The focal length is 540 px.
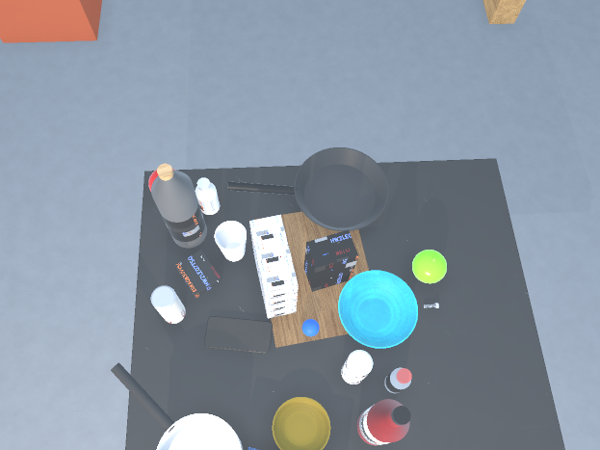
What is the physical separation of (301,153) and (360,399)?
58.07 inches

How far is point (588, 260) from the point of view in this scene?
2309mm

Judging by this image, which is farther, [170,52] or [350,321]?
[170,52]

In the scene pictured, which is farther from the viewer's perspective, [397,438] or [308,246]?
[308,246]

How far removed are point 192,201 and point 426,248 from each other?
59.2 cm

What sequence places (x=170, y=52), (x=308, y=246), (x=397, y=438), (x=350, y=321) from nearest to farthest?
(x=397, y=438) < (x=308, y=246) < (x=350, y=321) < (x=170, y=52)

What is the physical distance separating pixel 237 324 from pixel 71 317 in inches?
46.69

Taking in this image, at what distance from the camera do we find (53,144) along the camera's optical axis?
2.470 metres

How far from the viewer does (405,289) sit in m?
1.261

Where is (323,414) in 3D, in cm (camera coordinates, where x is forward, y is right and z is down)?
(116.7, 5.0, 41.0)

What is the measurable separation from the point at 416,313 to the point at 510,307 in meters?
0.250

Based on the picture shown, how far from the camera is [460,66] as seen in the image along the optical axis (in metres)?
2.719

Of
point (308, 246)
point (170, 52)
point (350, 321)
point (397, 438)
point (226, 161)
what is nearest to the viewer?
point (397, 438)

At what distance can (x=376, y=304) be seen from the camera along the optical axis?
1.286m

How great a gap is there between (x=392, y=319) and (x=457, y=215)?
33.4cm

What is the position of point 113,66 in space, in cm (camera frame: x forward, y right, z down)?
(265.8, -92.3, -78.0)

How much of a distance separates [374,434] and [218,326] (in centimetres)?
43.7

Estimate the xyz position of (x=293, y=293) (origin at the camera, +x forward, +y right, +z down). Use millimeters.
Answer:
(1128, -14, 143)

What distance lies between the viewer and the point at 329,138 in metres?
2.523

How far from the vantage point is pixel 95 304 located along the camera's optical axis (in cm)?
217.2

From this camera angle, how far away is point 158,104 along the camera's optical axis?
2.574 metres

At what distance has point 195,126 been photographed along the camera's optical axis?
99.57 inches
